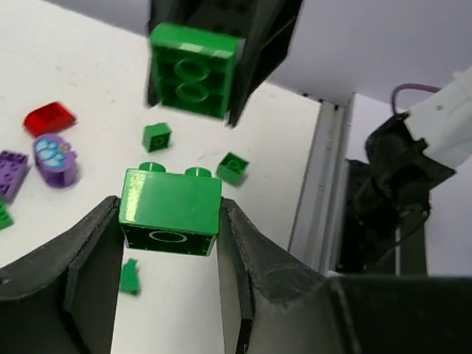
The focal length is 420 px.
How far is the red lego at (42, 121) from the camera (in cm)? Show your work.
Physical size: about 5.7 cm
Opposite edges: (26, 129), (67, 111)
Size in pixels = sqrt((67 - 26)^2 + (129 - 111)^2) = 45 px
Depth = focal length * physical size / size in pixels = 420 * 5.7 / 45 = 53.2 cm
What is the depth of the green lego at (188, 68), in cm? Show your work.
Physical size: about 3.2 cm
Opposite edges: (151, 61), (232, 78)
Size in pixels = sqrt((232 - 151)^2 + (78 - 61)^2) = 83 px
Depth = focal length * physical size / size in pixels = 420 * 3.2 / 83 = 16.2 cm
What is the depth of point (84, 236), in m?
0.104
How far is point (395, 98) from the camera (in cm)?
69.1
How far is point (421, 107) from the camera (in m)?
0.436
